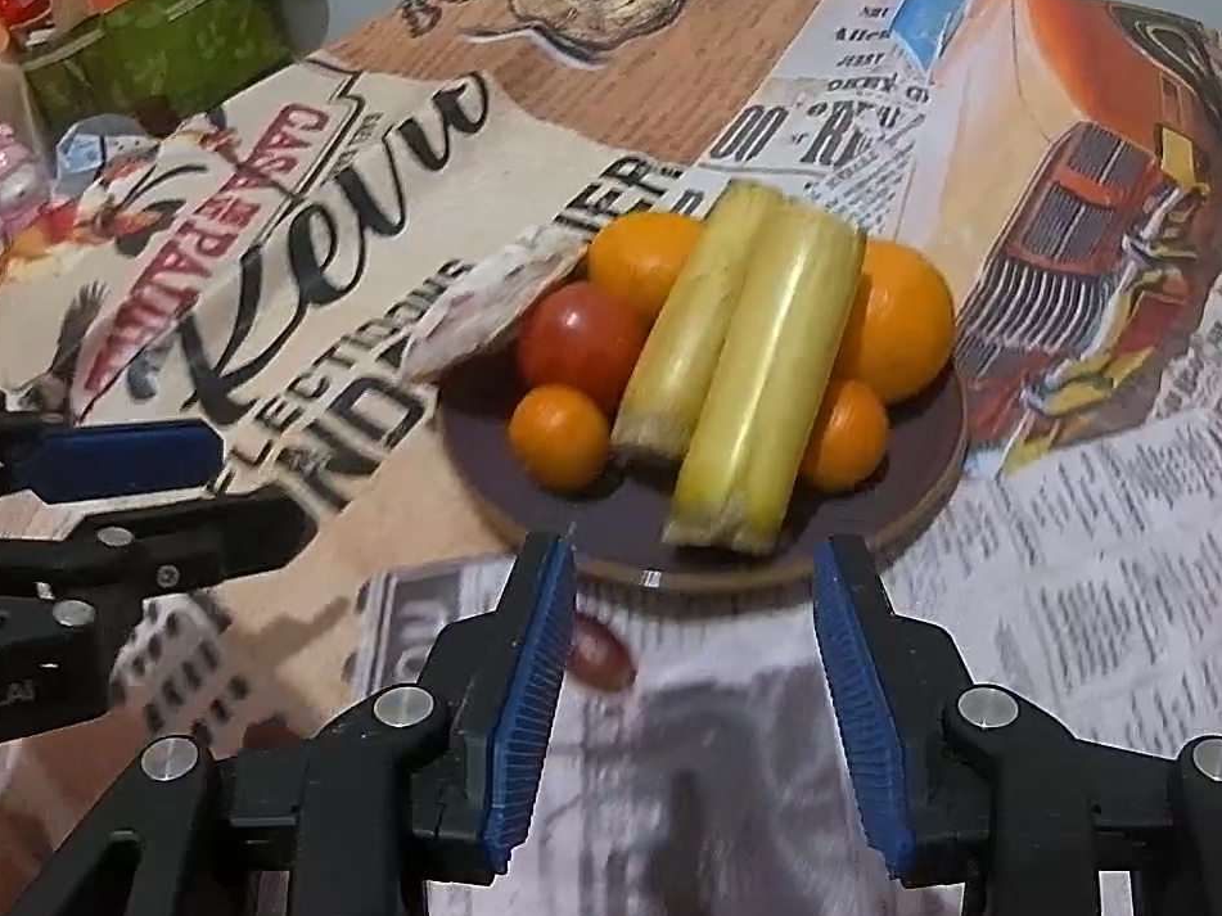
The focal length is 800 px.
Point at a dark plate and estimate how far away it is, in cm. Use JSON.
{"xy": [614, 526], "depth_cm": 24.9}
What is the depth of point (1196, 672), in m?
0.20
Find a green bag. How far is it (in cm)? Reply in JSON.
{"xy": [193, 39], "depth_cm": 122.8}
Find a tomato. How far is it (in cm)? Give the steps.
Pixel: (585, 341)
Edge pixels: (524, 320), (632, 365)
Apparent size = √((632 - 524)² + (365 - 320)²) = 117 px
Actual size ≈ 4.1 cm
Distance = focal length · actual size / apparent size = 800 · 4.1 / 117 = 28.0 cm
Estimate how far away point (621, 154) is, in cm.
44.6
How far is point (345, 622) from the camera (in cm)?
23.6
